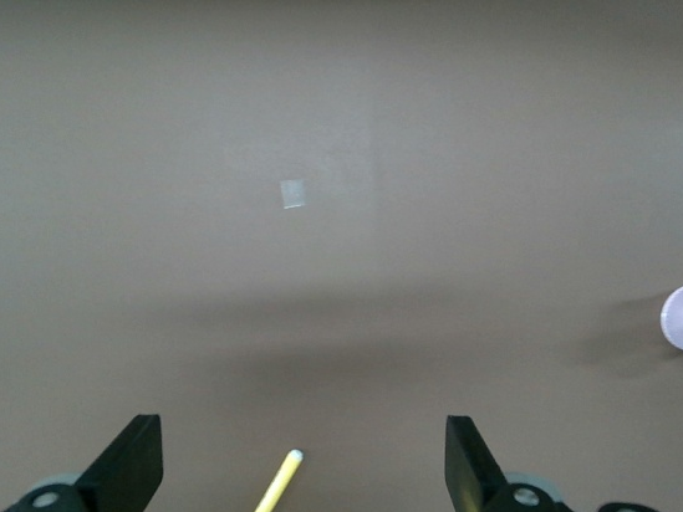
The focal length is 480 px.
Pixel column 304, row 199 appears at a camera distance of 533 mm.
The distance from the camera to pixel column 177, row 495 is 558 mm.
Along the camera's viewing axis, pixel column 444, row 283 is 549 mm out.
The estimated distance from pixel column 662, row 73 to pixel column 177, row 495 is 732 mm.
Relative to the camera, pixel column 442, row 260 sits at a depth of 546 mm.
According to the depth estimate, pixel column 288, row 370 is 550 mm from the camera.
